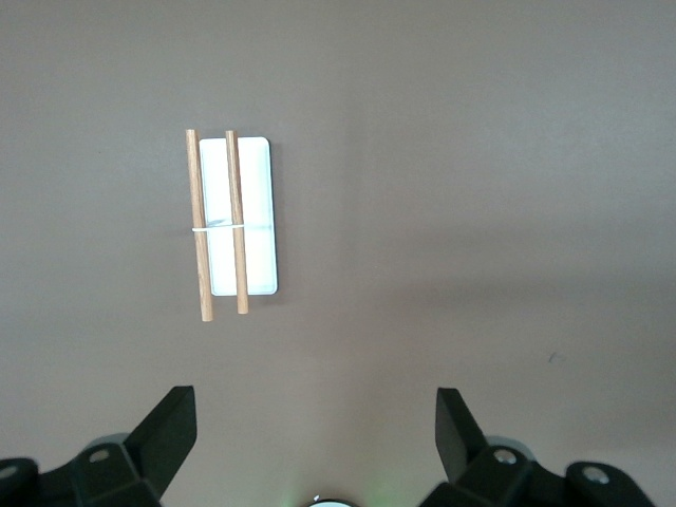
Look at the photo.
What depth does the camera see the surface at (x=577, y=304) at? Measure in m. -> About 0.651m
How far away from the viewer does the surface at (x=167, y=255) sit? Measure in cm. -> About 64.1cm
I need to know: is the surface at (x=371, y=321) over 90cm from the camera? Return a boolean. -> False
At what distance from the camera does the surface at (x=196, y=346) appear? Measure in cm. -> About 66.3cm
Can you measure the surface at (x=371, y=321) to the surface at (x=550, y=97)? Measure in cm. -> About 43.4cm
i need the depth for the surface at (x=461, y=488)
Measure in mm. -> About 94mm
